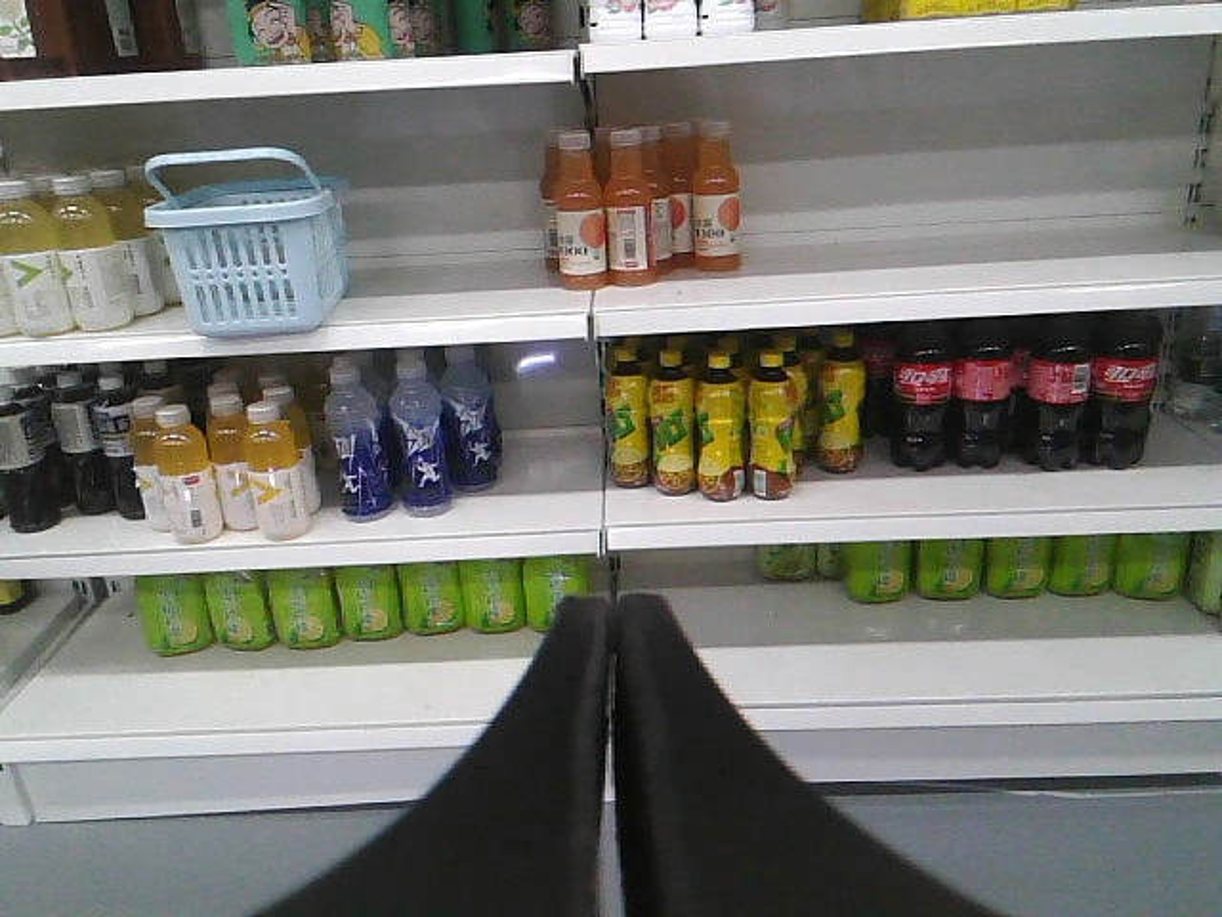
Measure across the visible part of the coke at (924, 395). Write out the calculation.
Physical size ~ 7.5 cm
Endpoints: (894, 394), (950, 397)
Size in the image = sqrt((950 - 894)**2 + (397 - 394)**2) = 56 px
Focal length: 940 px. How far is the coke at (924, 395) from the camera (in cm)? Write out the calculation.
Distance from the camera = focal length * physical size / size in the image = 940 * 7.5 / 56 = 125.9 cm
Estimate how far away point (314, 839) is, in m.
1.33
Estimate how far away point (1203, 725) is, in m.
1.29
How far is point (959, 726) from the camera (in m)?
1.30
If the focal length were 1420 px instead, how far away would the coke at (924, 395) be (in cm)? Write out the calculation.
Distance from the camera = focal length * physical size / size in the image = 1420 * 7.5 / 56 = 190.2 cm
